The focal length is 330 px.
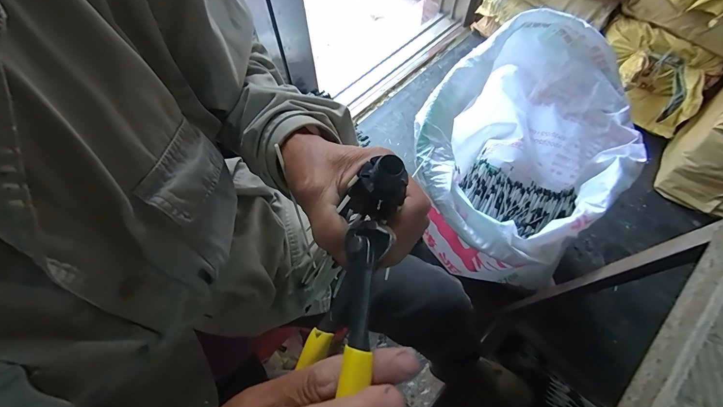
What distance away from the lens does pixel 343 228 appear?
18.9cm

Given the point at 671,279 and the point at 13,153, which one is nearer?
the point at 13,153

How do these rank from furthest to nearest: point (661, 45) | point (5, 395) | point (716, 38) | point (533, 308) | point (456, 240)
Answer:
1. point (661, 45)
2. point (716, 38)
3. point (533, 308)
4. point (456, 240)
5. point (5, 395)

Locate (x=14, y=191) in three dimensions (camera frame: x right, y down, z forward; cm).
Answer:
(-13.5, -0.5, 13.2)

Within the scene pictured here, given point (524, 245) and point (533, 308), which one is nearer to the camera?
point (524, 245)

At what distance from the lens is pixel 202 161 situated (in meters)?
0.232

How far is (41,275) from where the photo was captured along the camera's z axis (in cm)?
15.4

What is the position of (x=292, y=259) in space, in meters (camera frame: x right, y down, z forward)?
(-0.090, 0.074, 0.438)

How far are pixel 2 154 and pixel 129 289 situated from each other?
112 millimetres

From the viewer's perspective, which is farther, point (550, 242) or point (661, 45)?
point (661, 45)

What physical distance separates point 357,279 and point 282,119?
14.6 cm

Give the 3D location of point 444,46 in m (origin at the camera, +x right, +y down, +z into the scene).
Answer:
(0.390, -0.729, 1.548)

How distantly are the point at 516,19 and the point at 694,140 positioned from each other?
0.961 m

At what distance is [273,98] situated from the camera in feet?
0.866

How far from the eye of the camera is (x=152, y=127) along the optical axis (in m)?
0.199

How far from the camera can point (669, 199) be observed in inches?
46.19

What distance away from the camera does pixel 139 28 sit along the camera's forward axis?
0.204m

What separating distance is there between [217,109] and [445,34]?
161.3 cm

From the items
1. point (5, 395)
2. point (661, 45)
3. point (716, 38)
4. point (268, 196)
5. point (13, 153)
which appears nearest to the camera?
point (13, 153)

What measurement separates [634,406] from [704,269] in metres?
0.148

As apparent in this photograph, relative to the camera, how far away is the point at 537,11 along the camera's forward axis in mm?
521

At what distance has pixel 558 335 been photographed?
833 millimetres

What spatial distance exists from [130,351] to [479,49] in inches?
22.63
